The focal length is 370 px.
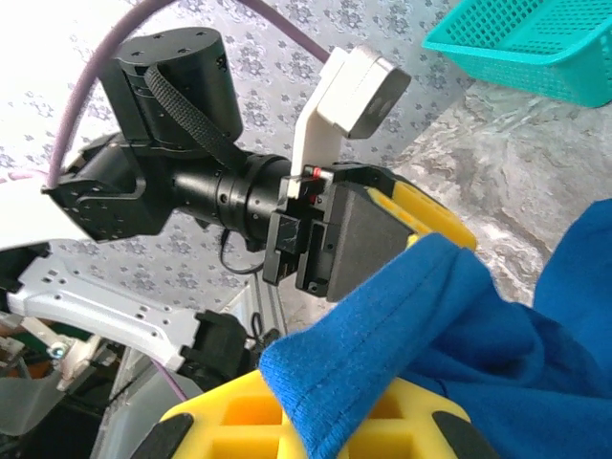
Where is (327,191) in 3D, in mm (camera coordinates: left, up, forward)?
(-11, 20, 200)

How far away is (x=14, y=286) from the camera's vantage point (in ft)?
1.262

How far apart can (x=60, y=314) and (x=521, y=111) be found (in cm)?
63.1

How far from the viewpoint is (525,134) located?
1.577 feet

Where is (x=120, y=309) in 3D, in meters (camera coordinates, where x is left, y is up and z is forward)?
(0.214, -0.091, 0.426)

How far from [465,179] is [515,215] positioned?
111 millimetres

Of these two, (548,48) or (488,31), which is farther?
(488,31)

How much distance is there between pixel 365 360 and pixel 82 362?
143.5cm

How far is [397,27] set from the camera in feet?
2.121

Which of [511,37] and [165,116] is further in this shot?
[511,37]

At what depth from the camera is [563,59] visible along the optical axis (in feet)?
1.164

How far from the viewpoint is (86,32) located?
0.559 m

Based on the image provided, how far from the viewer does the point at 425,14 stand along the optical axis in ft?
2.121

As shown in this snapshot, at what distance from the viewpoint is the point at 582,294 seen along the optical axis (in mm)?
288

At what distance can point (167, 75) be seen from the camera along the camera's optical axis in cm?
18.9

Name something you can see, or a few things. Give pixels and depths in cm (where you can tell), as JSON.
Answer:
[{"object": "basket", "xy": [535, 43], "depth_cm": 57.9}, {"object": "t-shirt", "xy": [402, 316]}]

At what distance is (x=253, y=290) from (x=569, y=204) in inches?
21.75
